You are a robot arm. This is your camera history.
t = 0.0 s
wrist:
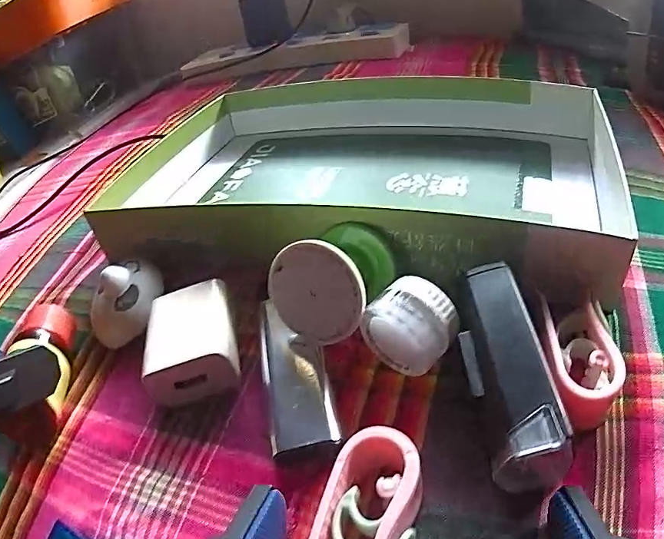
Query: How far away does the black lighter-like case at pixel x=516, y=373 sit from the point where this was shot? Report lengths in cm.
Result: about 11.2 centimeters
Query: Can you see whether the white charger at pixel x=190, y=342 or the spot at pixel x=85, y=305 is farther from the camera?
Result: the spot at pixel x=85, y=305
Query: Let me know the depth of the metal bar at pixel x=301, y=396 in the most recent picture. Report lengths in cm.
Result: about 14.0 centimeters
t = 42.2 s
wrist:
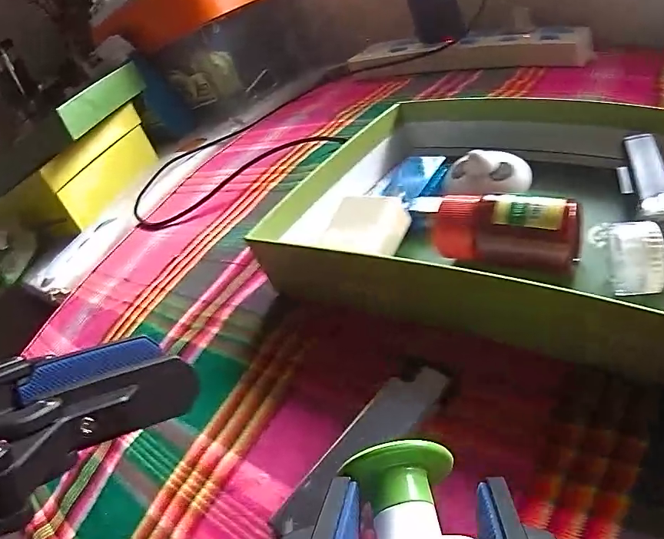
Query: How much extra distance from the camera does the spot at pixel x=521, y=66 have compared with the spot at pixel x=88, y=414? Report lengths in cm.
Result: about 28.8 centimeters
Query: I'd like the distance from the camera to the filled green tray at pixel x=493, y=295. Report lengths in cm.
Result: about 14.6 centimeters
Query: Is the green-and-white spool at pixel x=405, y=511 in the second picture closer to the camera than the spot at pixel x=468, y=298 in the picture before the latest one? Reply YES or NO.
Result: YES
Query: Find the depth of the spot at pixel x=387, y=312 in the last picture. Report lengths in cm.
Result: about 19.2 centimeters
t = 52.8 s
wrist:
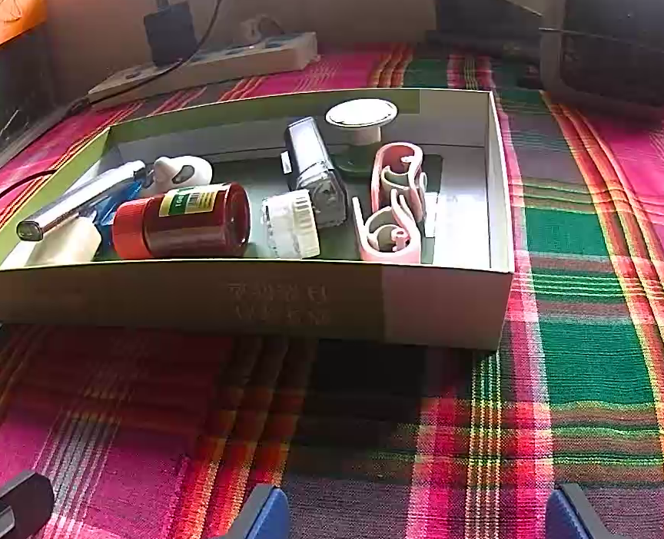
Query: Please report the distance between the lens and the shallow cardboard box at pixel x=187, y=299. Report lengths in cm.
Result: about 16.1 centimeters
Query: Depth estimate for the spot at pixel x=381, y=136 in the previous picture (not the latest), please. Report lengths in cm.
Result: about 28.7 centimeters
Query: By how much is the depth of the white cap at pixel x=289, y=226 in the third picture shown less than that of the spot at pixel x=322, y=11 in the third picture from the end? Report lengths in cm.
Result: 36.2 centimeters
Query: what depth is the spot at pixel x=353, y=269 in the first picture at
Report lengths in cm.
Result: about 13.9 centimeters
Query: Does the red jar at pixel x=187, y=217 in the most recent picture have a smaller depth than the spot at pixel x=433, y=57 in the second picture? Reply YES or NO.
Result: YES
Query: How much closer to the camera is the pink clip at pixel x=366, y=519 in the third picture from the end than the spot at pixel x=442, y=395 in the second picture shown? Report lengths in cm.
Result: 4.0 centimeters
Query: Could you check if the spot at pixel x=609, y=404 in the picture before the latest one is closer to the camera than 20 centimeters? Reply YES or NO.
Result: YES
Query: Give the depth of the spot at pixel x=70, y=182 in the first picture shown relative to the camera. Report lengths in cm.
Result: about 37.7 centimeters
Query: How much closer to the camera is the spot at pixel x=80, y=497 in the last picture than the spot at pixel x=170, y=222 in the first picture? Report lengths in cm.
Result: 7.3 centimeters
